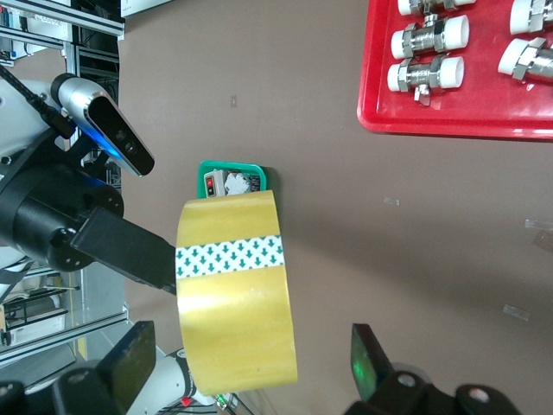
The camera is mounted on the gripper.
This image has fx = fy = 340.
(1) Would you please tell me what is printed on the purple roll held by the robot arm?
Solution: The roll is yellow, not purple; its band has a green pattern.
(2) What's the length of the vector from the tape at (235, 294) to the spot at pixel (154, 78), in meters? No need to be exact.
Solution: 1.14
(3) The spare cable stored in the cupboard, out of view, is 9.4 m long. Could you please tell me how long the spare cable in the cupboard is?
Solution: 9.4 m
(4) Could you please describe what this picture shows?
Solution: A robot arm holds a large yellow roll with a patterned band above a brownish-grey surface, with a red tray of metal fittings, a small green container and the dark fingers of another gripper also in view.
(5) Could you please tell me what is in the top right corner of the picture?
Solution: A red tray holding metal fittings
